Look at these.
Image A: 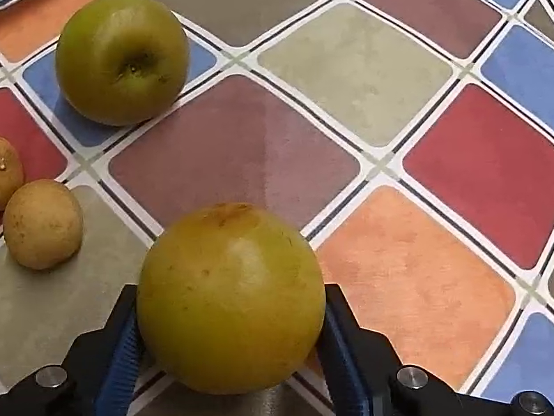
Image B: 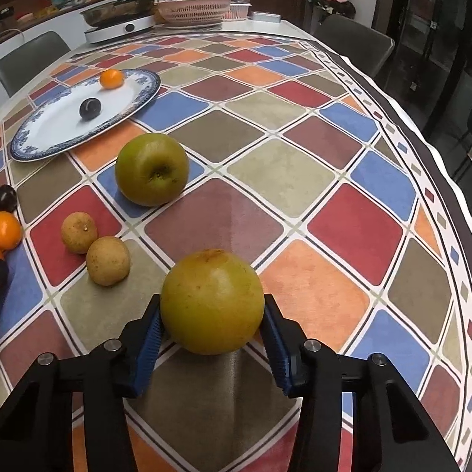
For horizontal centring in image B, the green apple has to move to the right.
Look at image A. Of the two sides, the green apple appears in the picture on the left.
